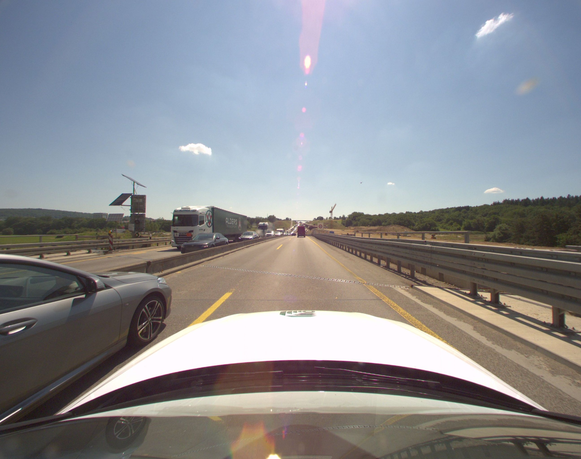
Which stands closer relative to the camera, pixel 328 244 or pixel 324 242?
pixel 328 244

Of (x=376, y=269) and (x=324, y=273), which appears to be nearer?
(x=324, y=273)

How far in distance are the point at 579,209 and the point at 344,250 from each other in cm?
10144

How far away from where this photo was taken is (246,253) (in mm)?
14544

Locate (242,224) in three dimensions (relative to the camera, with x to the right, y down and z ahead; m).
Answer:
(-7.65, -0.47, 31.98)

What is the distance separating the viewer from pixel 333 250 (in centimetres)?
1649

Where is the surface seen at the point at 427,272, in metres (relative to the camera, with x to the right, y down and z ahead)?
(4.49, 1.47, 7.37)

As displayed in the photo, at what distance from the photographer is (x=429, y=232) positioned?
24.3 ft

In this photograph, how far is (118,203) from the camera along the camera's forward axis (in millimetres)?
18813

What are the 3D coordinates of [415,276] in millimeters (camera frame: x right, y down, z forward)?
(3952, 1574, 7127)

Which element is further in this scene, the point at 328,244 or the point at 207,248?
the point at 328,244

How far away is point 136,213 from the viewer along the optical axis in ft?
66.5

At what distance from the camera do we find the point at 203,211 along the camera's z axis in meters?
19.3

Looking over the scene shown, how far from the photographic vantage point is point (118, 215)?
837 inches

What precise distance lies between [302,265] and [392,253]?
3.58 meters

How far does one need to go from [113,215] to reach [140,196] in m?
3.71

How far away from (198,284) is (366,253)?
29.6ft

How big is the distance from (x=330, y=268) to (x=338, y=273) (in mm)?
1200

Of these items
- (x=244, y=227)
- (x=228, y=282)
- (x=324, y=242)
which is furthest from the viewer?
(x=244, y=227)

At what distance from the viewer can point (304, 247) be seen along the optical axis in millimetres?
19394

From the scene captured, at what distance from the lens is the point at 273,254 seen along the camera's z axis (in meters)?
13.8

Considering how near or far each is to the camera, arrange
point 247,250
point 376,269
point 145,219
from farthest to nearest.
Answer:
point 145,219 → point 247,250 → point 376,269

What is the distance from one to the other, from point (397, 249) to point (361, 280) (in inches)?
90.5
